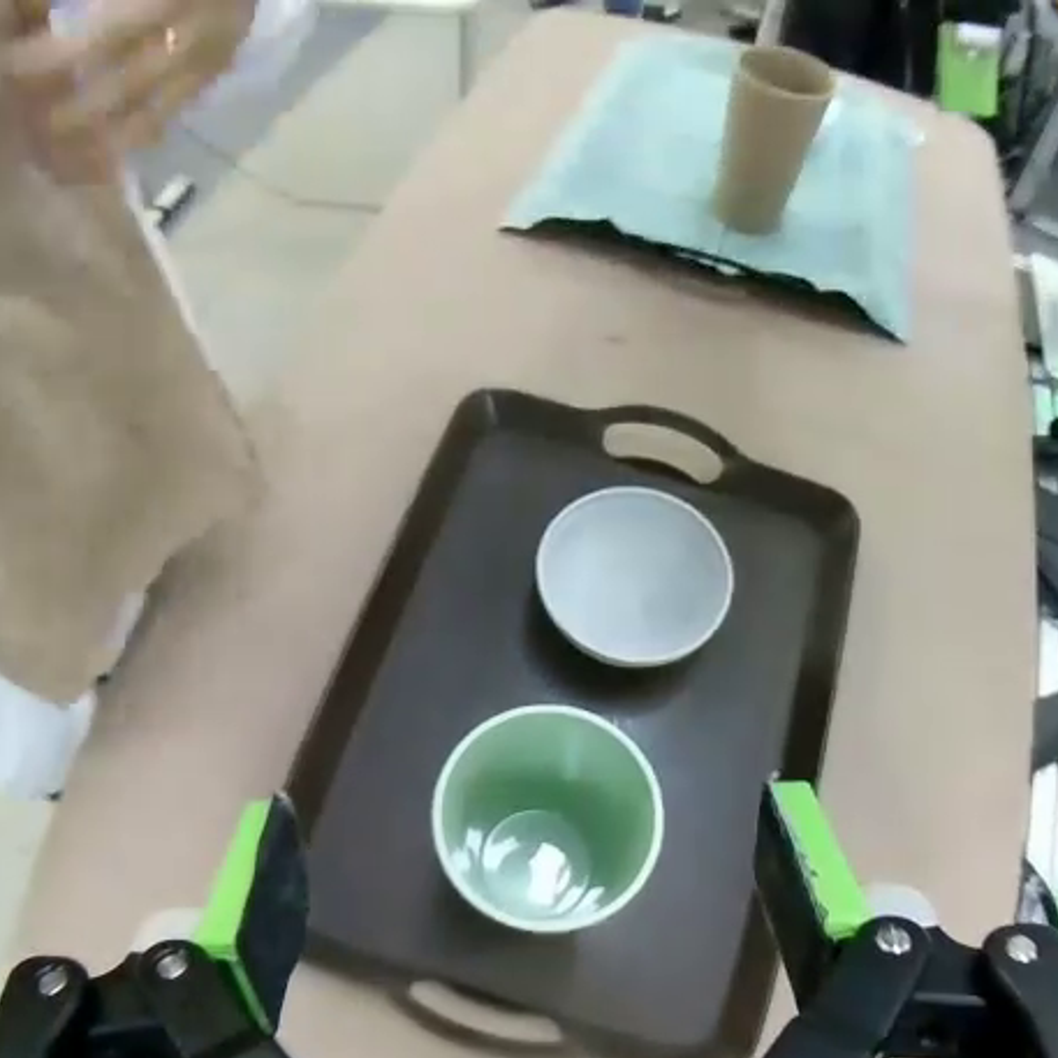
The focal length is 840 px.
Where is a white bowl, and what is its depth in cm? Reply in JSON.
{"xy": [635, 572], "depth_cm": 52.5}
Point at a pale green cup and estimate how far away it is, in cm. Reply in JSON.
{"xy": [549, 816], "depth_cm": 45.7}
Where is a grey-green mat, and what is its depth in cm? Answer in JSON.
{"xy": [677, 140], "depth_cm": 77.1}
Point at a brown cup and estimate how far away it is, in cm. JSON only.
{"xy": [776, 133], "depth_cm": 59.6}
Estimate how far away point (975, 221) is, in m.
0.786
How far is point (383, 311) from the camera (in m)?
0.634
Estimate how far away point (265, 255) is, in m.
1.937
